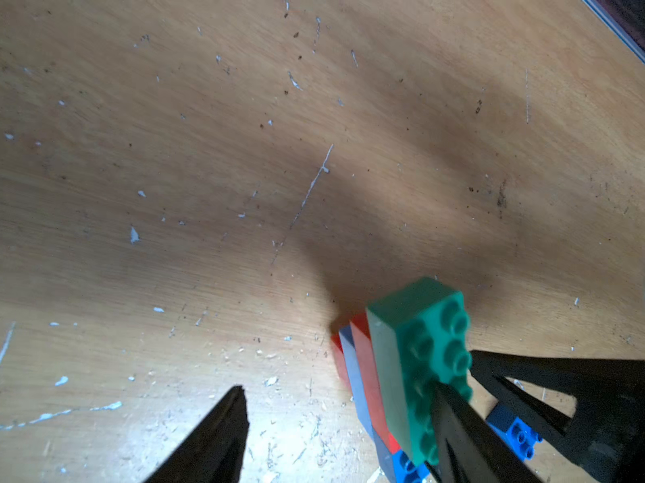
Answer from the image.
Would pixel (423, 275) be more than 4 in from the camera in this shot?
Yes
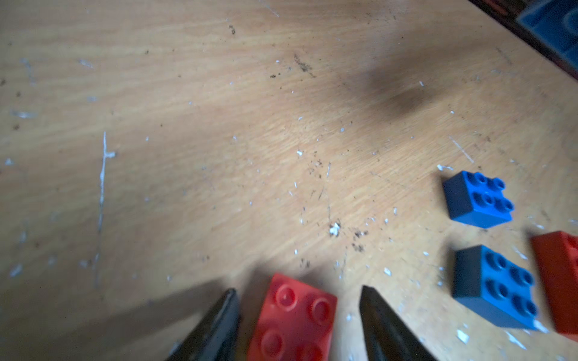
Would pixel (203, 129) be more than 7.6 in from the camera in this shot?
No
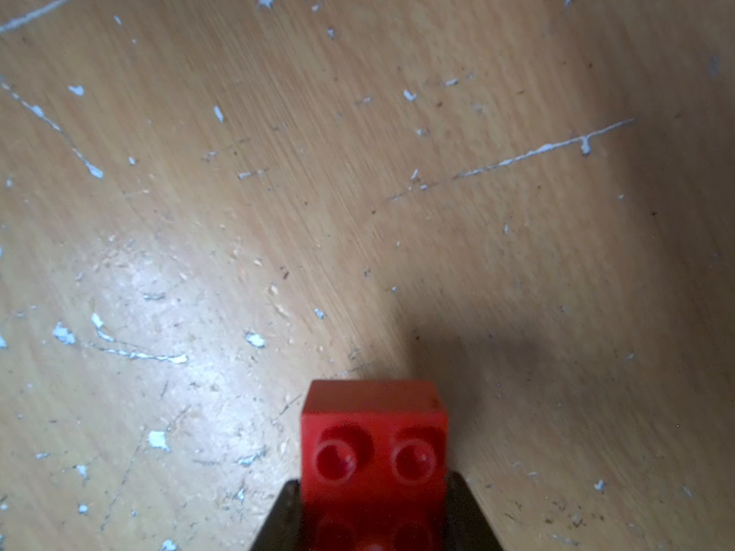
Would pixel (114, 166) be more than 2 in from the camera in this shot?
Yes
